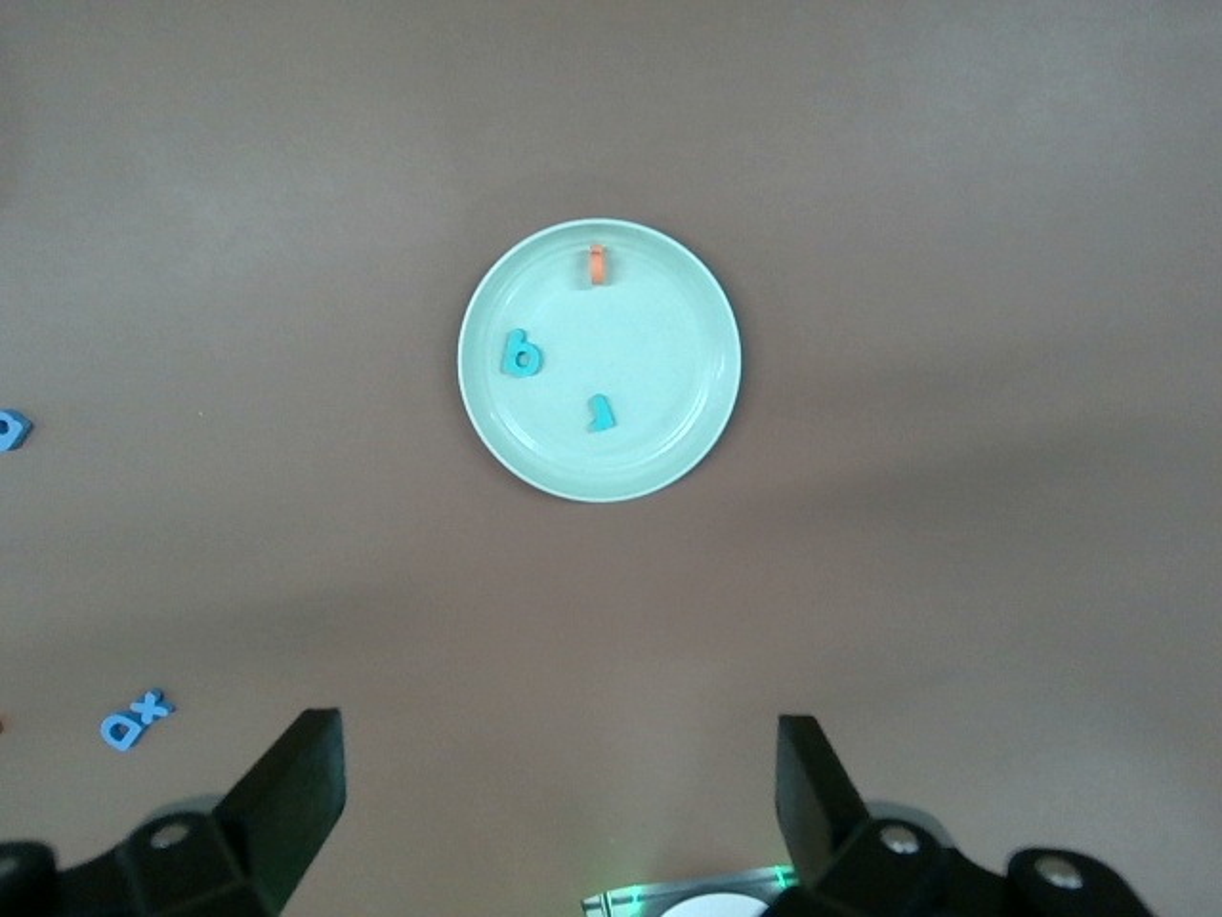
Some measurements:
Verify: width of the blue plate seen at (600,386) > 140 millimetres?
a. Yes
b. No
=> a.
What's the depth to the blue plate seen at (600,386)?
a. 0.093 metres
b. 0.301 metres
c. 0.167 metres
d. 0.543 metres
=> d.
